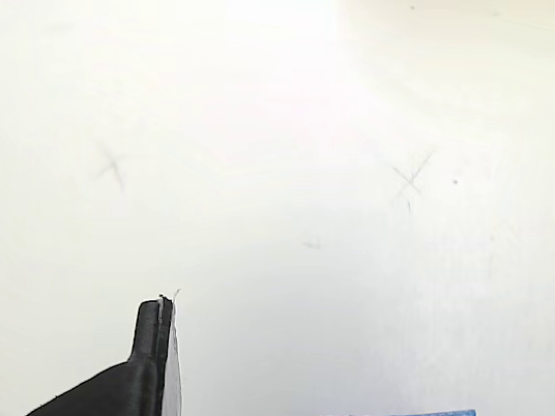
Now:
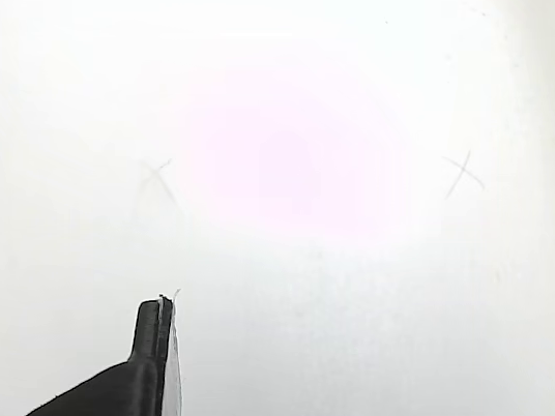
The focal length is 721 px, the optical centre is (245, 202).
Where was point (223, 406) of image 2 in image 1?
out of view
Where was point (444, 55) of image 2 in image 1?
out of view
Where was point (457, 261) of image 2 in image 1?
out of view
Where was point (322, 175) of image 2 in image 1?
out of view
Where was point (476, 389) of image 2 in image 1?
out of view
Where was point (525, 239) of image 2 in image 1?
out of view
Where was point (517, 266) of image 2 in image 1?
out of view
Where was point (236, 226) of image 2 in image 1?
out of view
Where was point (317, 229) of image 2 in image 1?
out of view
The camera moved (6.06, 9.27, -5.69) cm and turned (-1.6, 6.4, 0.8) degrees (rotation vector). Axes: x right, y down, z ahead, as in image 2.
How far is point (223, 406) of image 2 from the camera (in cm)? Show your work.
In image 1: out of view, so can't triangulate
Estimated depth ≈ 20.4 cm
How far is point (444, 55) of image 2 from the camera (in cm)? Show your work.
In image 1: out of view, so can't triangulate
Estimated depth ≈ 25.4 cm
